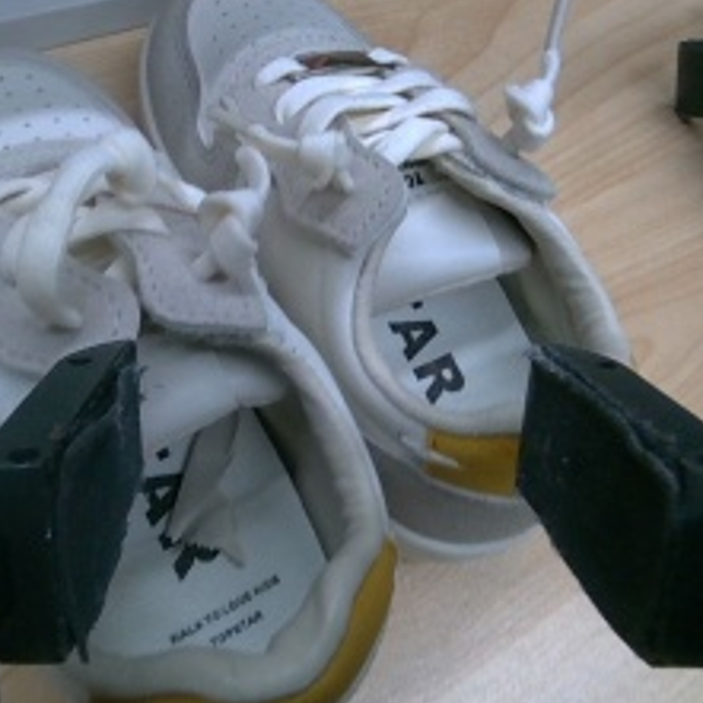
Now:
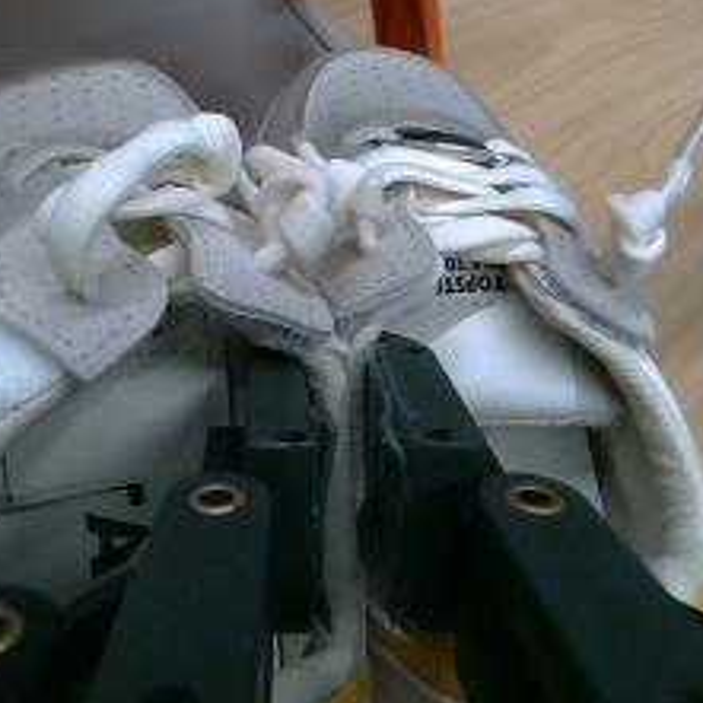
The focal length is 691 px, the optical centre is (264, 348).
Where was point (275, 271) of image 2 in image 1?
moved
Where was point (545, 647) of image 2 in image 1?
on the gripper
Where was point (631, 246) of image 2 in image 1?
moved
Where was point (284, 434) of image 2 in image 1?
on the gripper
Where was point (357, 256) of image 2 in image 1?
moved
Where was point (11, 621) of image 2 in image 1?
on the gripper
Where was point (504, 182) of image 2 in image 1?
moved
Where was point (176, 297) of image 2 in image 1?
moved
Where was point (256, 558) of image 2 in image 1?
on the gripper
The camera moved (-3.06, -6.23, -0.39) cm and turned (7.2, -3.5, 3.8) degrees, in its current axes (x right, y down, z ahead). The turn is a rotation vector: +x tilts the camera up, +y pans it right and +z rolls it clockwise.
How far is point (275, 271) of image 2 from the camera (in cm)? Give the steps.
Match in image 1: it moved, so can't triangulate
Depth by eye ≈ 9.4 cm
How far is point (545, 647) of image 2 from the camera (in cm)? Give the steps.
Match in image 1: it moves with the camera, so can't triangulate
Depth by eye ≈ 5.5 cm
